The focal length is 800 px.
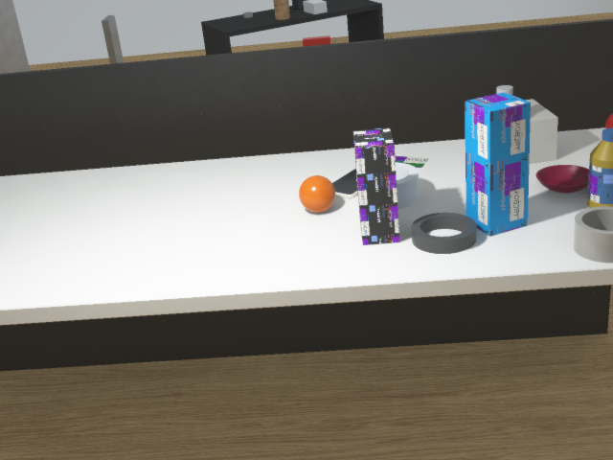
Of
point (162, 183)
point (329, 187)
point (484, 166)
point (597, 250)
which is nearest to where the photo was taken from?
point (597, 250)

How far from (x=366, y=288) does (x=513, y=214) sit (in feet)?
0.949

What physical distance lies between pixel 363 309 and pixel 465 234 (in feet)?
3.051

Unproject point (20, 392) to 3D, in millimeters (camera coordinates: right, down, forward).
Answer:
(-782, 444, 2198)

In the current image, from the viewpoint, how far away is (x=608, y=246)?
1.181 meters

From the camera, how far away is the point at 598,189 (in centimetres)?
133.5

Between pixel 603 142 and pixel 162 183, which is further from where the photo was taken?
pixel 162 183

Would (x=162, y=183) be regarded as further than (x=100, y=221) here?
Yes

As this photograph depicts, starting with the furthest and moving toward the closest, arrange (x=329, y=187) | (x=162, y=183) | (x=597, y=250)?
(x=162, y=183) → (x=329, y=187) → (x=597, y=250)

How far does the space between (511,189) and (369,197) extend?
0.751 ft

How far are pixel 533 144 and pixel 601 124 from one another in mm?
470

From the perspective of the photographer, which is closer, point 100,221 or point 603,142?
point 603,142

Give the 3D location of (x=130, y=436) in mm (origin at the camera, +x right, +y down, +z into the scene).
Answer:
(-434, 509, 1983)

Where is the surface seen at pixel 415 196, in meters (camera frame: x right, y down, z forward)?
(0.196, -0.060, 1.450)

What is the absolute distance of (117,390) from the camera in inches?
85.13

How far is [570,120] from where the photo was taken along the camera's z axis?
1.923 m

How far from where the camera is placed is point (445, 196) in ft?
4.805

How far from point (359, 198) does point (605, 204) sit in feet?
1.368

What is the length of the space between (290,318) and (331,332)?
0.120 m

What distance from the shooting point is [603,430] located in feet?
6.025

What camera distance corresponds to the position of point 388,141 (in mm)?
1263

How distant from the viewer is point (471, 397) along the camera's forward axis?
199.1 cm

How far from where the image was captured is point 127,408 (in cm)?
208.5
